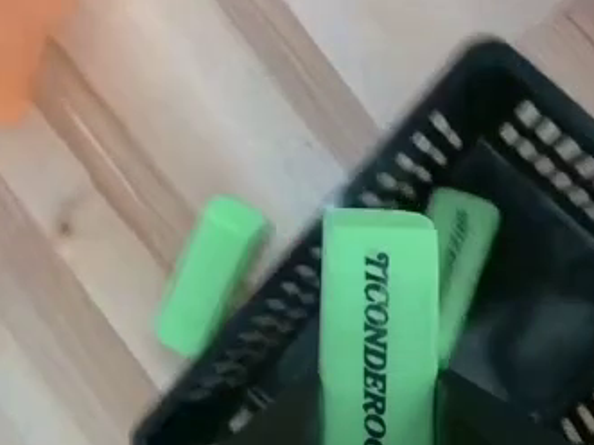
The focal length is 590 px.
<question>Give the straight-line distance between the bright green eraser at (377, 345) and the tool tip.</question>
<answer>Around 0.014 m.</answer>
